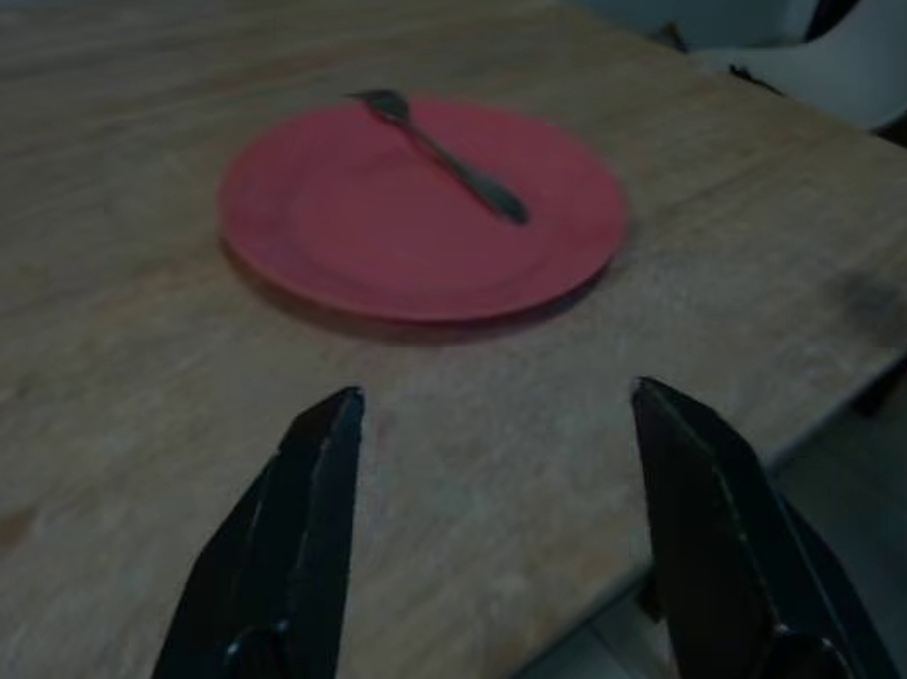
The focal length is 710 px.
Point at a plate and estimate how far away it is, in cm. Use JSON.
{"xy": [420, 209], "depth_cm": 36.4}
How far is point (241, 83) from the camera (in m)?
0.47
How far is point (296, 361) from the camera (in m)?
0.28
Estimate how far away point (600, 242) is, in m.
0.34
